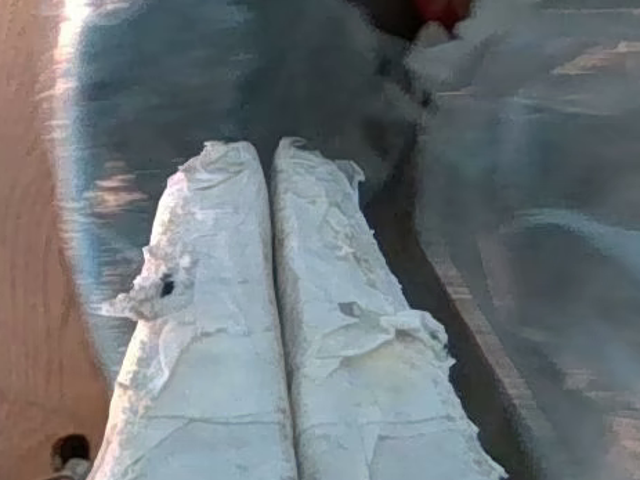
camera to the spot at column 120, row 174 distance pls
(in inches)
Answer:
Maybe 5.3 in.
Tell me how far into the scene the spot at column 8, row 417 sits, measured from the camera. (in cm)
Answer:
59.9 cm from the camera.
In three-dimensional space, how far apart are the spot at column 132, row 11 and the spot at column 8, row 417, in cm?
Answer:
The distance is about 53.7 cm.
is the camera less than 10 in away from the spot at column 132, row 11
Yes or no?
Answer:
yes
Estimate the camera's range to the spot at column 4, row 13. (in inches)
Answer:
That's 18.5 in.
